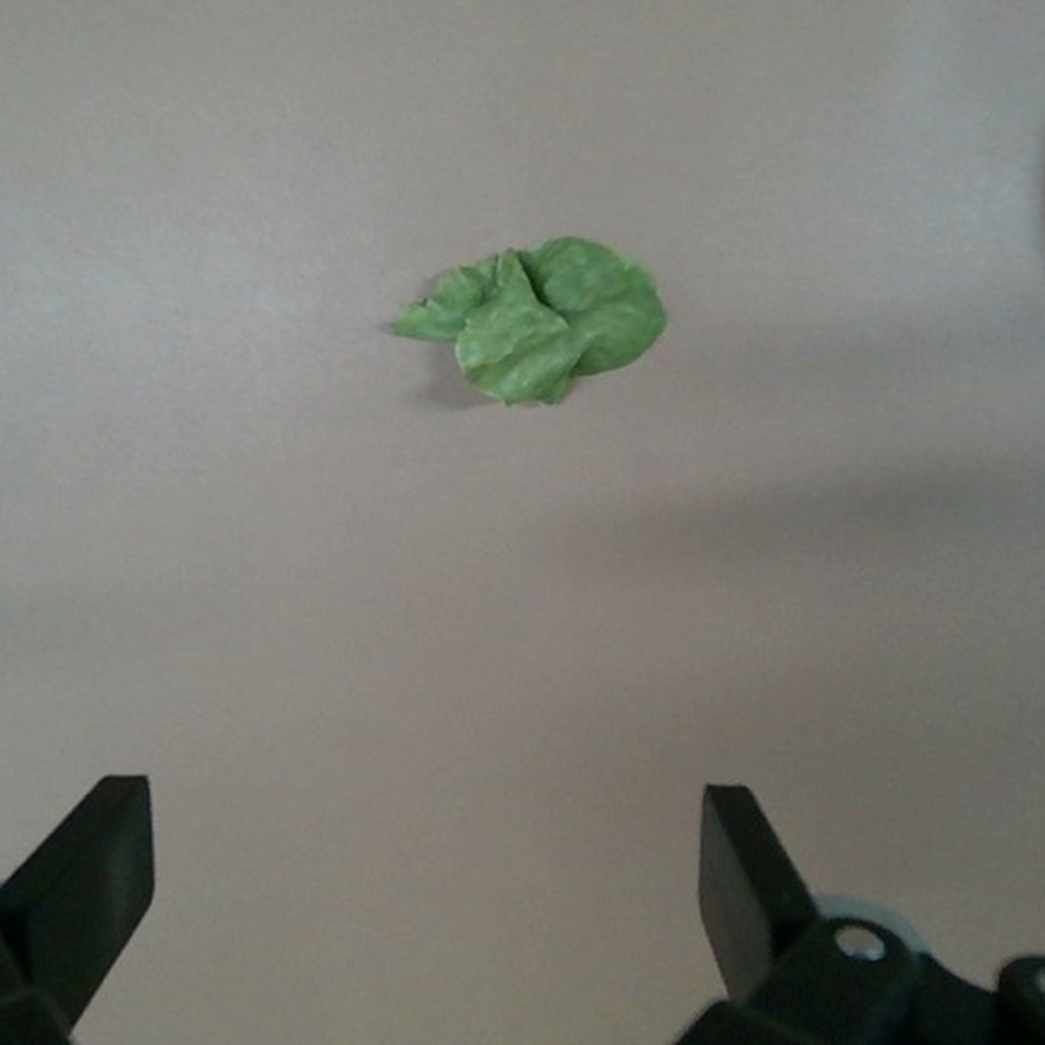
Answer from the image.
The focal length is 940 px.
The breadth of the lettuce is about 11 centimetres.
The z-distance from the camera to the lettuce is 45 centimetres.
